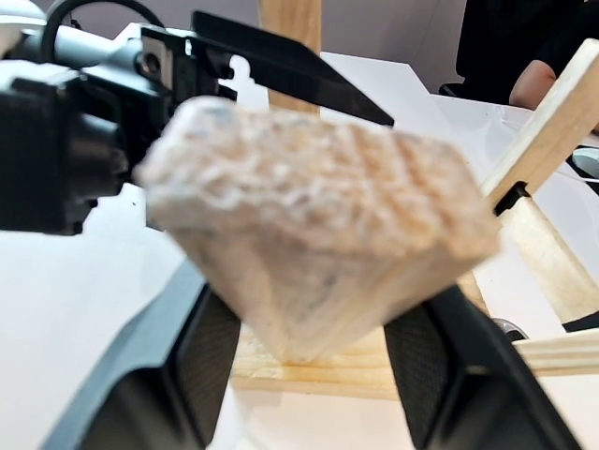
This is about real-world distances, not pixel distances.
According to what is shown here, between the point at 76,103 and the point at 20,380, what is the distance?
0.200 meters

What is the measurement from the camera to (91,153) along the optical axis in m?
0.120

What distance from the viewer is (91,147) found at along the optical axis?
119 mm

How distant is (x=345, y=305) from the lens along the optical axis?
0.209ft

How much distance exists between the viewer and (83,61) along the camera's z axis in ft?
0.490

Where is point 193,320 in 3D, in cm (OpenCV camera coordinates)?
(-2.3, 1.7, 6.0)

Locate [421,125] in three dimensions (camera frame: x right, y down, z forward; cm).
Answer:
(21.1, -20.3, 50.8)

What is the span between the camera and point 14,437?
0.173 metres

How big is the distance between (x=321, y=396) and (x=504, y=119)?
0.642m

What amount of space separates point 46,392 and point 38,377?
0.013 metres

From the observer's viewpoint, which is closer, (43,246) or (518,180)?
(518,180)

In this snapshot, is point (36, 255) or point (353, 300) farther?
point (36, 255)

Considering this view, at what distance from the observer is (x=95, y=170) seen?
123mm

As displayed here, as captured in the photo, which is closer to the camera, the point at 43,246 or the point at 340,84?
the point at 340,84

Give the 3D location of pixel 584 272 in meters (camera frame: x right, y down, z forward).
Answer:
(0.138, 0.016, 0.138)

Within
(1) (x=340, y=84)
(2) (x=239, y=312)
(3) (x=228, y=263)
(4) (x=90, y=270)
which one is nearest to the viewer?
(3) (x=228, y=263)

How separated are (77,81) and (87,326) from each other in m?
0.185

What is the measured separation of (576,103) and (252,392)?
0.268 m

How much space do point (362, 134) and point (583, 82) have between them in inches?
6.66

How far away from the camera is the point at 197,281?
0.066 meters

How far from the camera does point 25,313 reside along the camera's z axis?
0.221 metres

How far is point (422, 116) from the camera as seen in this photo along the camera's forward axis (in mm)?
526

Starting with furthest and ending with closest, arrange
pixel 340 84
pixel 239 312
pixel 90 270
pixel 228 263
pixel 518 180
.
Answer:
1. pixel 90 270
2. pixel 518 180
3. pixel 340 84
4. pixel 239 312
5. pixel 228 263
